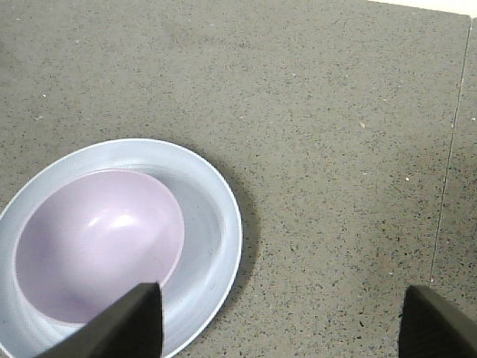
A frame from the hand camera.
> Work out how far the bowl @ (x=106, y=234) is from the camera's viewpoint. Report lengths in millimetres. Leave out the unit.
411
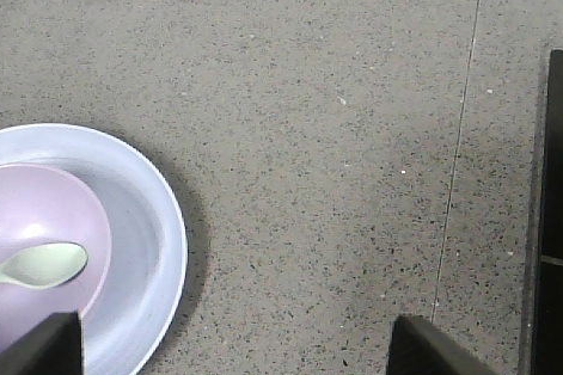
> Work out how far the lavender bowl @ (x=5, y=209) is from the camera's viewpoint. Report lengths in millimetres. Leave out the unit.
412
